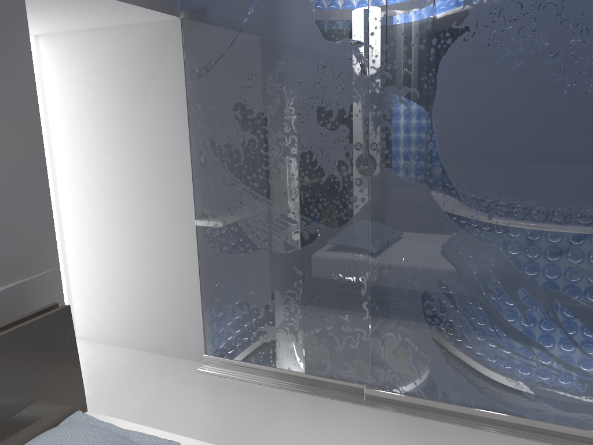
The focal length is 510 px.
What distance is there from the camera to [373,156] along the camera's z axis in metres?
2.42

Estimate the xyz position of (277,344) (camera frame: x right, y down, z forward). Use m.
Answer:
(-0.11, 0.68, 2.88)

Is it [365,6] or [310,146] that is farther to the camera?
[310,146]

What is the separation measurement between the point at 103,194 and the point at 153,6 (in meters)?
1.23

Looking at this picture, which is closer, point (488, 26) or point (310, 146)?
point (488, 26)

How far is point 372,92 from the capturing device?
236 centimetres

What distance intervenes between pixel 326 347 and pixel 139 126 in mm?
1647

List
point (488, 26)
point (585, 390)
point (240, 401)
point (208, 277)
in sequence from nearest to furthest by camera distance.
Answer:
point (488, 26), point (585, 390), point (240, 401), point (208, 277)

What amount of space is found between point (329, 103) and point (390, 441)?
5.27 feet

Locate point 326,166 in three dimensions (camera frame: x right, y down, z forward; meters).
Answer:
(0.15, -0.28, 2.55)

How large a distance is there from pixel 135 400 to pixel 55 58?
2079 millimetres

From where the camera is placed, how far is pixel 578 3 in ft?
6.48

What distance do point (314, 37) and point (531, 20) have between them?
36.9 inches

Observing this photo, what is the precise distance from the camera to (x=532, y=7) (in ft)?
6.68

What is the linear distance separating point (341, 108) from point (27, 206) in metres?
1.42

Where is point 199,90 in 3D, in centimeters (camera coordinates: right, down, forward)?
(-52, -71, 275)

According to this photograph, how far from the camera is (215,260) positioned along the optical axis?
2935 mm

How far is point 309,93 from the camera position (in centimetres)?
251

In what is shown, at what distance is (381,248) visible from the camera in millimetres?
2494

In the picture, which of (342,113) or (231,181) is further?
(231,181)

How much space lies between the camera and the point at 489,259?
7.55 ft

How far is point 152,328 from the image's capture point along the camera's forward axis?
10.7 ft

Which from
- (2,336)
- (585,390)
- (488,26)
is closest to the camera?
(2,336)
